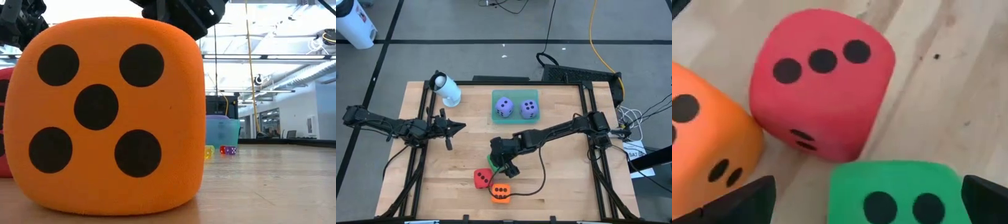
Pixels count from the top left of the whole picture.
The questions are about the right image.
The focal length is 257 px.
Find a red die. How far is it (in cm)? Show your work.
Position in the image: (819, 83)
Edges: (758, 57), (880, 104)
Apparent span = sqrt((880 - 758)^2 + (104 - 57)^2) = 131 px
Actual span: about 7.0 cm
Depth = focal length * actual span / apparent span = 257 * 7.0 / 131 = 13.7 cm
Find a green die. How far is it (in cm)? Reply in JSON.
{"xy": [900, 220], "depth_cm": 11.7}
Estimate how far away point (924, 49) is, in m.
0.230
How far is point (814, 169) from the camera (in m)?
0.200
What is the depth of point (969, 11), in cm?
24.2
